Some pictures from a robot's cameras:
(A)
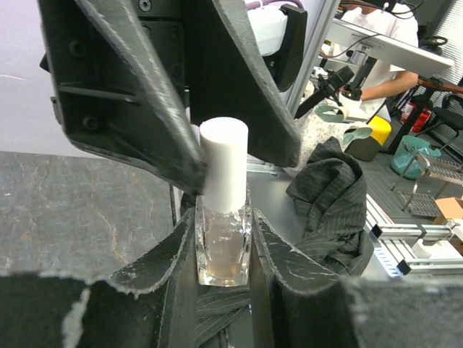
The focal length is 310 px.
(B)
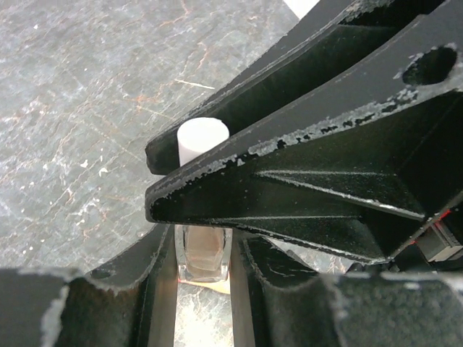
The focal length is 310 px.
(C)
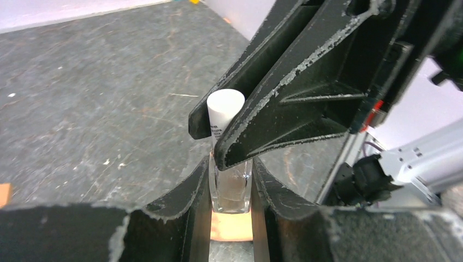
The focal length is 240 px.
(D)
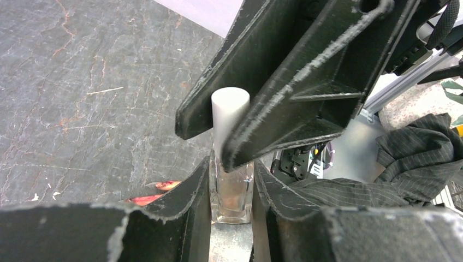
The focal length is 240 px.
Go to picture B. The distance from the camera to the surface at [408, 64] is 0.067 meters.
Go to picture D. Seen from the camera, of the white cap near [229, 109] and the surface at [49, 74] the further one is the surface at [49, 74].
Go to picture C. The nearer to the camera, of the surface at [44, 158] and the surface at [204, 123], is the surface at [204, 123].
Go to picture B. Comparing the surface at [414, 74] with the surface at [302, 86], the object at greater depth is the surface at [302, 86].
